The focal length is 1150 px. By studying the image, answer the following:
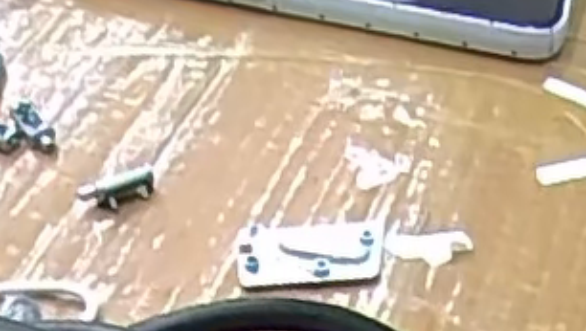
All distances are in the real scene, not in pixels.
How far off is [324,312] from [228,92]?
13.5 centimetres

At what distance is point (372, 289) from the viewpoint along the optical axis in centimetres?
26.7

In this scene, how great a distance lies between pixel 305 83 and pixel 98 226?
7.4 cm

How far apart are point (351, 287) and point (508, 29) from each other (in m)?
0.099

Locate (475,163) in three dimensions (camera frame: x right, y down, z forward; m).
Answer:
(0.048, 0.000, 0.298)

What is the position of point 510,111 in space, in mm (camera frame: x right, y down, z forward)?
(60, -15, 313)

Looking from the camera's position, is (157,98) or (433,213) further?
(157,98)

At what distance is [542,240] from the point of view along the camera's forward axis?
0.914 ft

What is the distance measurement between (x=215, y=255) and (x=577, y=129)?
105mm

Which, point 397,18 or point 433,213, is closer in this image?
point 433,213

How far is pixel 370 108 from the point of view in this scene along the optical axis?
0.312 metres

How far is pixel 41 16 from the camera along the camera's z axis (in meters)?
0.350

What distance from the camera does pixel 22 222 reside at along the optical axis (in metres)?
0.288

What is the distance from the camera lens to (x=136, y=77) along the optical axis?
326 mm

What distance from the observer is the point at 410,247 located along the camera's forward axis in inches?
10.81

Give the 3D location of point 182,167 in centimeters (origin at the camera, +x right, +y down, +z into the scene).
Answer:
(-2.8, 0.0, 29.8)

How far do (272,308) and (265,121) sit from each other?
12.4cm

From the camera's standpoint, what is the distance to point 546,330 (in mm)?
261

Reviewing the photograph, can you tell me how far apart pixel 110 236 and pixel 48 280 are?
0.066 ft

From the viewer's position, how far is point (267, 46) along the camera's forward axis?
0.335 m
